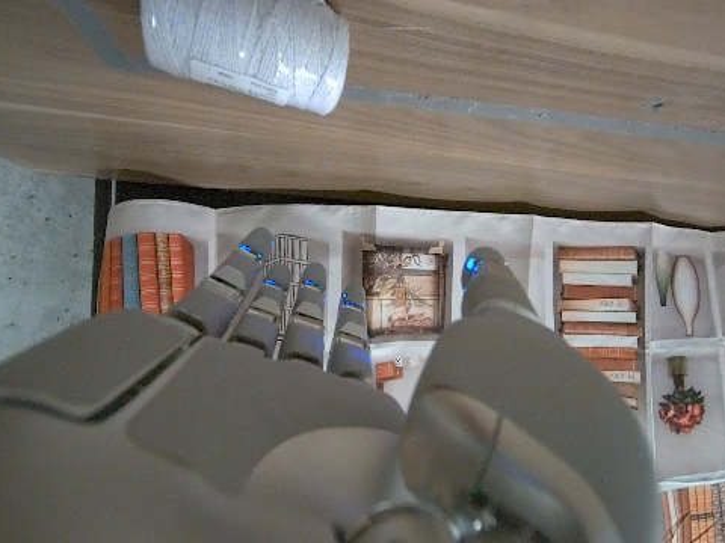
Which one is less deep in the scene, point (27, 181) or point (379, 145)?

That would be point (379, 145).

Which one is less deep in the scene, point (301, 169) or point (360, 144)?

That would be point (360, 144).

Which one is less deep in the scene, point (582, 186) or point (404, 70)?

That would be point (404, 70).

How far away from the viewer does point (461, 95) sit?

Point (461, 95) sits about 0.273 metres away.

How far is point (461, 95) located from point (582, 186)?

~0.280 metres

